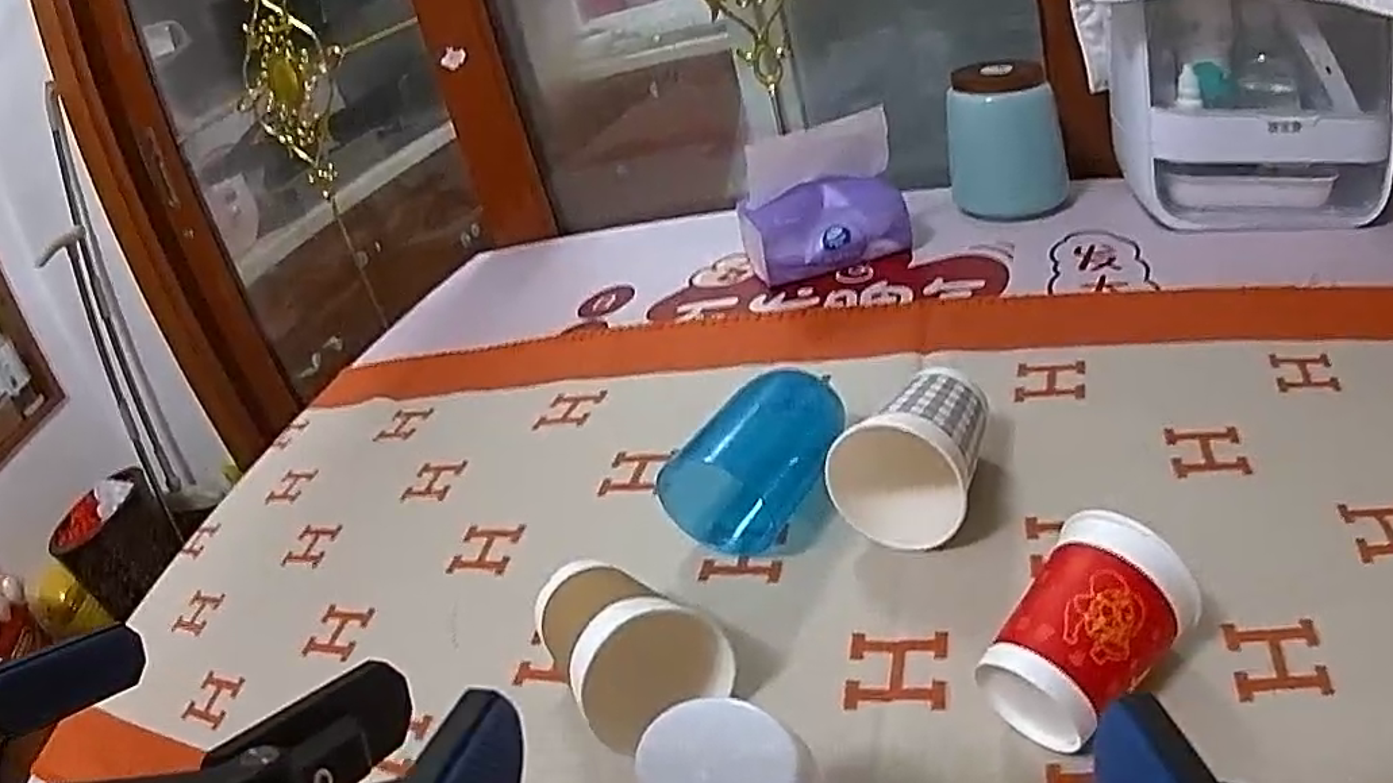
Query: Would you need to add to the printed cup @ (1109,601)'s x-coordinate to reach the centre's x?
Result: No
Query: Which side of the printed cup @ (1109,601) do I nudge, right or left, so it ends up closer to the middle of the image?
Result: Right
